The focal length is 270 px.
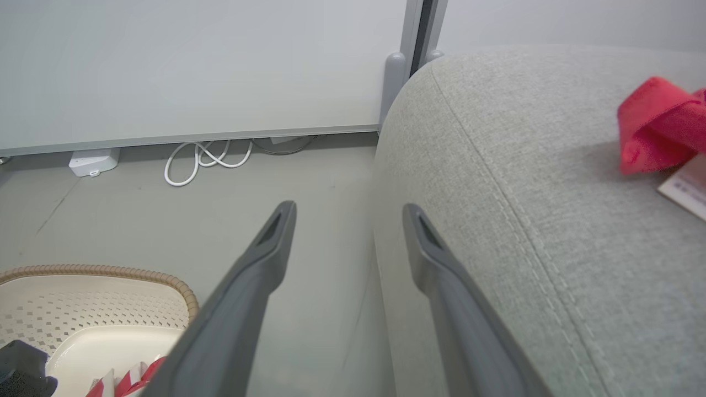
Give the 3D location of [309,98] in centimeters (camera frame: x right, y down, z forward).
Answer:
(-8.5, -20.4, 56.3)

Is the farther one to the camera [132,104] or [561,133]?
[132,104]

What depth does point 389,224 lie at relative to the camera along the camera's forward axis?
270 millimetres

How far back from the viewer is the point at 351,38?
0.485 metres

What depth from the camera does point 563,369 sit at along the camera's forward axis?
97 mm

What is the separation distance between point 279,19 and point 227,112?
0.717ft

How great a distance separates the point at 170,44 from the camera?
1.491ft

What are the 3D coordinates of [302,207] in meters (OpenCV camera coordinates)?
(-0.100, 0.022, 0.562)

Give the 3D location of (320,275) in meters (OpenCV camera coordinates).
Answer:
(-0.052, 0.136, 0.465)

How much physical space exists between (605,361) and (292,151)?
0.655 meters

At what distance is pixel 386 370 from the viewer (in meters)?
0.373

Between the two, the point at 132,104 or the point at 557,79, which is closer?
the point at 557,79

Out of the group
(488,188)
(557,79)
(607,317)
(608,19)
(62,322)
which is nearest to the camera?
(607,317)

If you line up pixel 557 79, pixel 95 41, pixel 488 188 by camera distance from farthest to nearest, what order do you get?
pixel 95 41 → pixel 557 79 → pixel 488 188

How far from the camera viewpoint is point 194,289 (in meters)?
0.441

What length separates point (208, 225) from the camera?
1.731 ft

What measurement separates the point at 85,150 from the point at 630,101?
861mm

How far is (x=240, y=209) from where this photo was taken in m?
0.556

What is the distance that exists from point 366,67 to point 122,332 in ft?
1.964

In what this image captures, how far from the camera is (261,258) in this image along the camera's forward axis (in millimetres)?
78

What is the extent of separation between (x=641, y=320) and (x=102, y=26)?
688mm

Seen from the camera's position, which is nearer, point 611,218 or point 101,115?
point 611,218

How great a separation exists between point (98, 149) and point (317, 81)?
555 mm
